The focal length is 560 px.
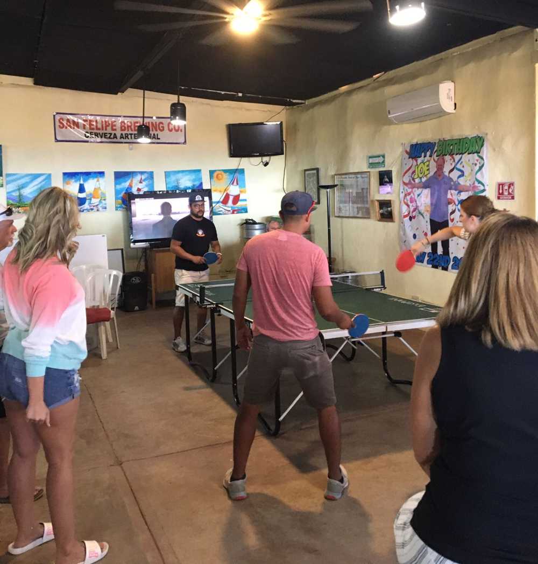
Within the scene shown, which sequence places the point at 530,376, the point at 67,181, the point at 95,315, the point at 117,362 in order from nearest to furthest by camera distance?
1. the point at 530,376
2. the point at 95,315
3. the point at 117,362
4. the point at 67,181

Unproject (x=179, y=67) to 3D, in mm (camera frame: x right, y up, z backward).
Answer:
(-1105, 2649, -6930)

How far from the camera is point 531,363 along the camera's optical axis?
1.15m

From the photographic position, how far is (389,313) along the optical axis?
3965 mm

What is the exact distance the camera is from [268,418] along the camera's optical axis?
4055 mm

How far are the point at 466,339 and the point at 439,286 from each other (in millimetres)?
5294

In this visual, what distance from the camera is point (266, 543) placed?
2.60 meters

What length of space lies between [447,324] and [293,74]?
6.53 meters

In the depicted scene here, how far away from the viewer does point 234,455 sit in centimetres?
294

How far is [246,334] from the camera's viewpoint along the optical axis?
124 inches

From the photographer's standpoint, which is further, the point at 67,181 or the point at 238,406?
the point at 67,181

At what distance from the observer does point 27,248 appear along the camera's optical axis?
6.91ft

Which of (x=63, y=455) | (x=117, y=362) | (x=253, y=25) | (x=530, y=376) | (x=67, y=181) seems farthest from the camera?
(x=67, y=181)

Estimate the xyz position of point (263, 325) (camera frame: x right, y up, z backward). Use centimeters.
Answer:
(-3, -22, -286)

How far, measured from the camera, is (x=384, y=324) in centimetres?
358

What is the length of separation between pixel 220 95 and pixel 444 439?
7981mm

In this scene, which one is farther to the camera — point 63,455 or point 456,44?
point 456,44

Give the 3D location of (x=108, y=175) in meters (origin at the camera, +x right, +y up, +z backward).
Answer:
(-2.38, 1.57, -8.34)

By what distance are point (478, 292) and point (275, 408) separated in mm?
2862

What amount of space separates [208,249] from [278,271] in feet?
10.9

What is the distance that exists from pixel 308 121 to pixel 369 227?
2279mm

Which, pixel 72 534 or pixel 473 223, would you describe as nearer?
pixel 72 534

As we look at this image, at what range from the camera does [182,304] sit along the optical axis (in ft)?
18.8
